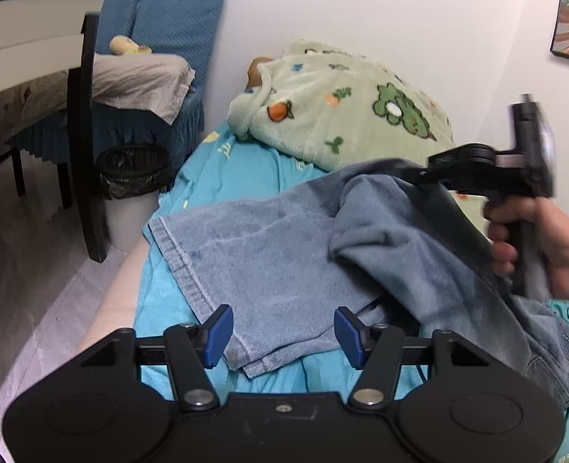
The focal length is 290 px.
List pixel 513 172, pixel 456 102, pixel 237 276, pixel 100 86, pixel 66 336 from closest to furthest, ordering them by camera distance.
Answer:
pixel 513 172
pixel 237 276
pixel 66 336
pixel 100 86
pixel 456 102

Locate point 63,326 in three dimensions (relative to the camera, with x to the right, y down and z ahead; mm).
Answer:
(-544, 226, 522)

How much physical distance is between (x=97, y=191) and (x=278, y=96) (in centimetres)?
50.3

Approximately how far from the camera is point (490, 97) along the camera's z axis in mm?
961

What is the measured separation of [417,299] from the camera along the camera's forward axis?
0.240 meters

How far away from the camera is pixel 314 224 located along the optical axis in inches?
14.33

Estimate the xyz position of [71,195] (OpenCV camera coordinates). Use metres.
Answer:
(-0.802, -0.146, 0.863)

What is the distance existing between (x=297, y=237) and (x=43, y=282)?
2.450 ft

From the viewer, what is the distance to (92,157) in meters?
0.555

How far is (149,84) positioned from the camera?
0.621m

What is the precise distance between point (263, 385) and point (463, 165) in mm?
248

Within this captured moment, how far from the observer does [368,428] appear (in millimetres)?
47

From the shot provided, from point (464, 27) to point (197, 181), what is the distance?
1251mm

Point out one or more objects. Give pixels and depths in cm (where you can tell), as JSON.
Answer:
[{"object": "jeans", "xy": [277, 251], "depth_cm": 33.0}, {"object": "turquoise bed sheet", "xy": [200, 181], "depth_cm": 43.2}, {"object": "green printed blanket", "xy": [354, 107], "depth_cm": 58.4}, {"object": "black bin", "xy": [134, 171]}, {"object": "blue-covered chair", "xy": [154, 26], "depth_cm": 79.5}]

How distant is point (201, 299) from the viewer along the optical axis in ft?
0.811

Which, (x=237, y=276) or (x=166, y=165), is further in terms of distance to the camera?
(x=166, y=165)

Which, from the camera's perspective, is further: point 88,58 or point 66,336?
point 66,336

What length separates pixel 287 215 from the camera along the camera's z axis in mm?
374
